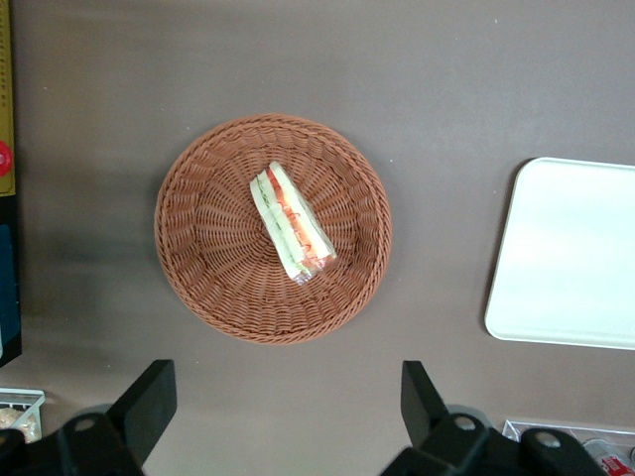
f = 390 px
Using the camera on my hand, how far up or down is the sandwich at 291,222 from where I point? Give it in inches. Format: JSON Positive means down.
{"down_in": -1.2}
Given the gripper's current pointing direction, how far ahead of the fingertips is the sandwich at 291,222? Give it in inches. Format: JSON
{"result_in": 10.9}
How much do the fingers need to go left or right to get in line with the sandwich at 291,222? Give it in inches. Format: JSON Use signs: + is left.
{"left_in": 0.7}
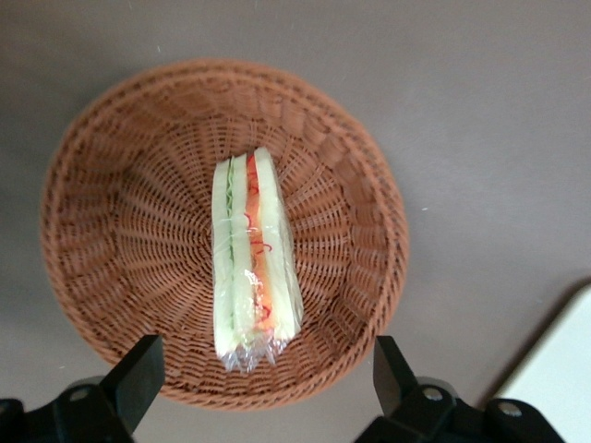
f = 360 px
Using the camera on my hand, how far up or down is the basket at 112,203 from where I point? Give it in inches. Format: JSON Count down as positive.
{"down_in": -1.8}
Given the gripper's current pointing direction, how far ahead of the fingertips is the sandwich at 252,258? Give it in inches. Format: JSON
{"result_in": 3.2}
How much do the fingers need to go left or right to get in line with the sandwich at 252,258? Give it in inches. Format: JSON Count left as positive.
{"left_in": 0.7}
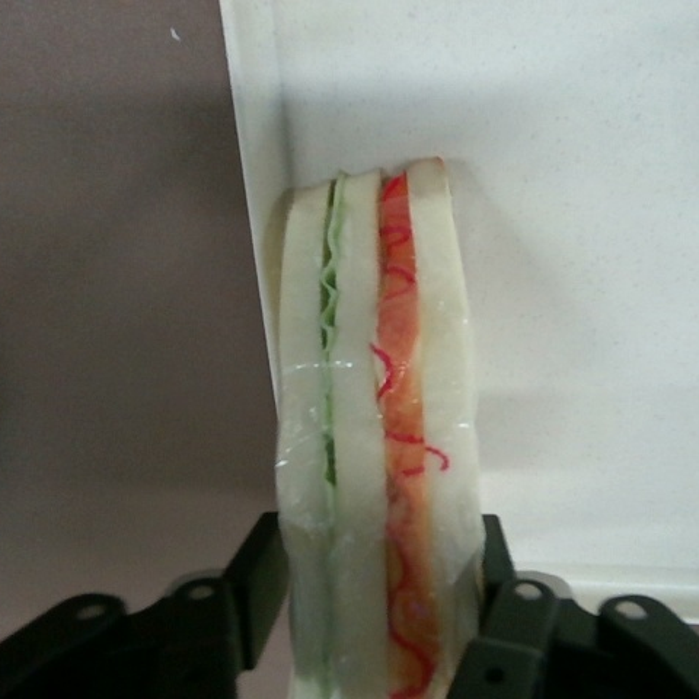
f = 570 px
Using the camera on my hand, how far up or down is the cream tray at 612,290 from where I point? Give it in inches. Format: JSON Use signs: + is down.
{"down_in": -2.7}
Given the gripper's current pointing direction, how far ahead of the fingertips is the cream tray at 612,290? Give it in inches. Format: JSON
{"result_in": 1.3}
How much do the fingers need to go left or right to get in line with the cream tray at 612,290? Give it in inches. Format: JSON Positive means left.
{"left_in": -2.9}
